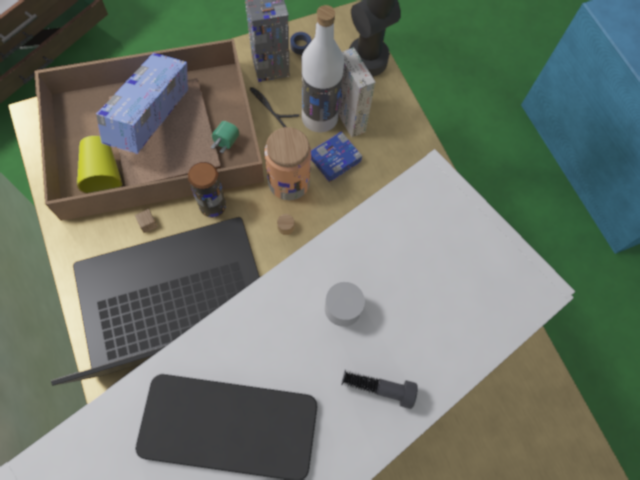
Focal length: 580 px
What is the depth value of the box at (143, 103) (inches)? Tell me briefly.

Estimated at 41.9 inches.

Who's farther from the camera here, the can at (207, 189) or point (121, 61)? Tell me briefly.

Point (121, 61) sits farther back.

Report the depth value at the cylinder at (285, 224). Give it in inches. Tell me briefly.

I'd say 43.6 inches.

